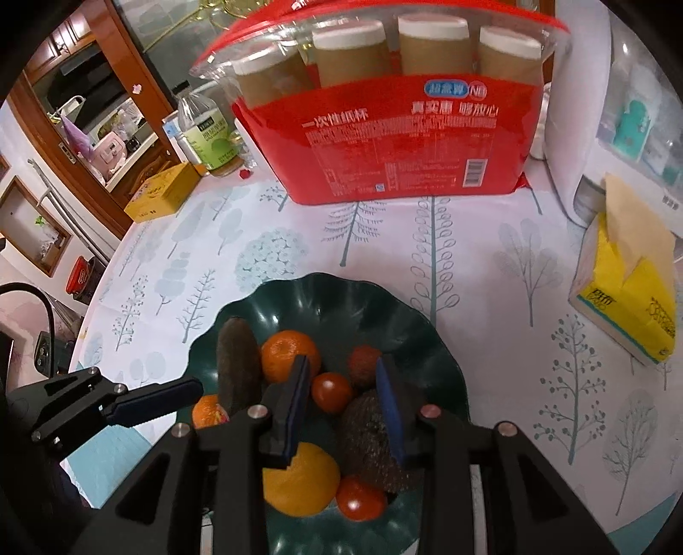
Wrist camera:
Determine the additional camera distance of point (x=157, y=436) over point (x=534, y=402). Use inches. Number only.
2.1

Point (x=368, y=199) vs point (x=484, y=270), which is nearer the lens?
point (x=484, y=270)

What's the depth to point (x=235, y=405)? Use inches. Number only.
5.8

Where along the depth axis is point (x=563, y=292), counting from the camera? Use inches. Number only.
7.0

